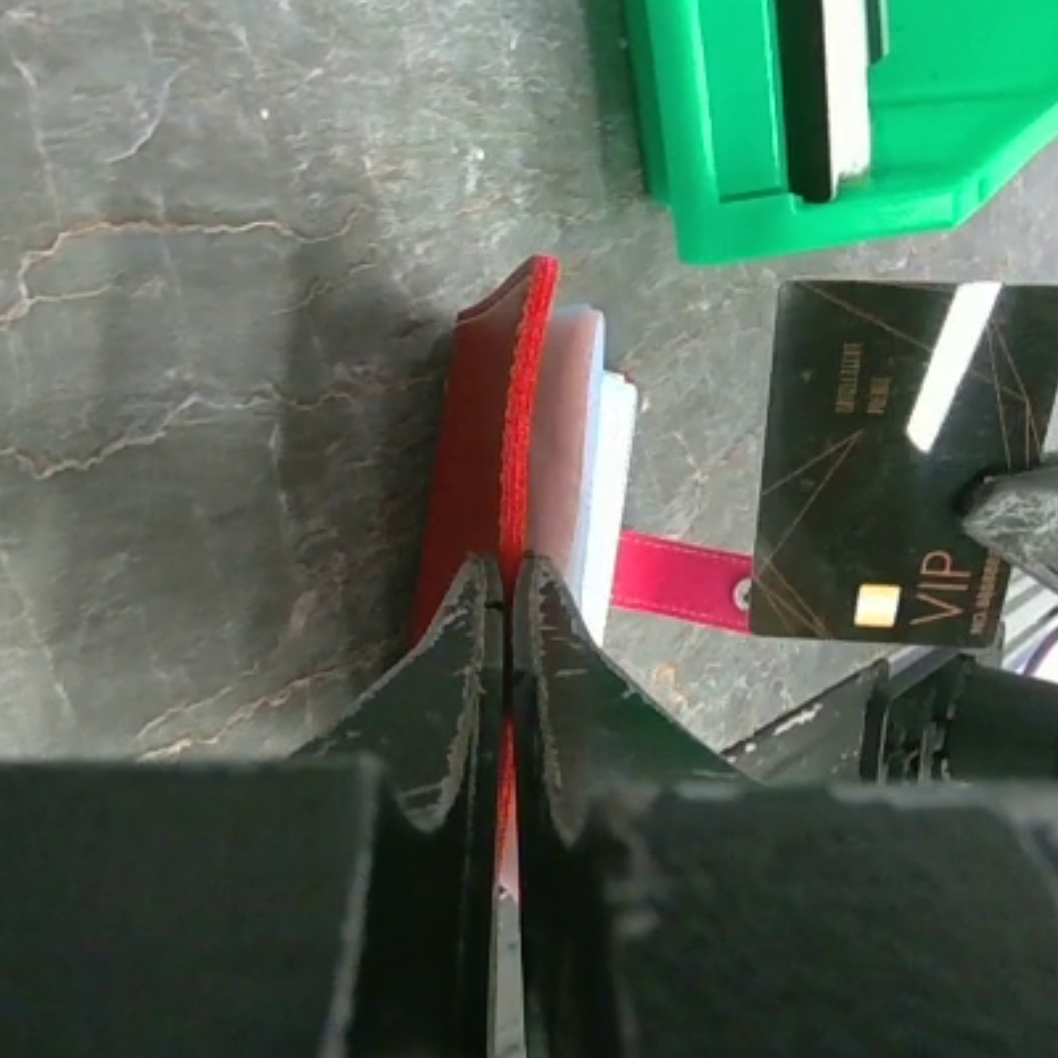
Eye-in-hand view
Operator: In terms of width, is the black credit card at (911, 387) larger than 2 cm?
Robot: Yes.
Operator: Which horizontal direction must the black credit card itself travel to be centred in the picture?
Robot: Left.
